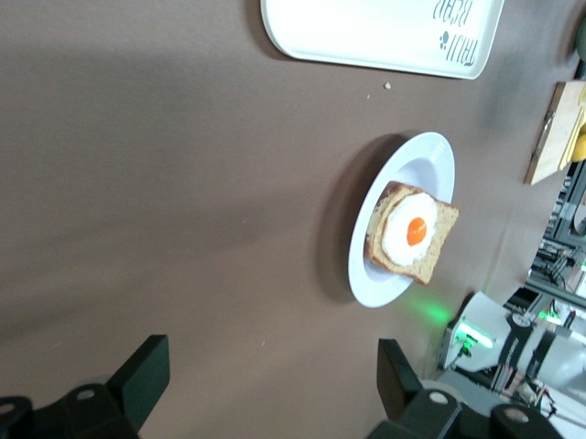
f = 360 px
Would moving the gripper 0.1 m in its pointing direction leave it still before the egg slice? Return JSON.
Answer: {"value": true}
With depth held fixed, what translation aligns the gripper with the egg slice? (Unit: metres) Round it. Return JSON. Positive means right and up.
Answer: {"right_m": 0.15, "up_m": 0.03}
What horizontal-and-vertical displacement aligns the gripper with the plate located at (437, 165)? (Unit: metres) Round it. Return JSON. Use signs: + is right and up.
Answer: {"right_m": 0.18, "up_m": 0.11}
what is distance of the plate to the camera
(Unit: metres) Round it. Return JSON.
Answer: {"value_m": 0.43}
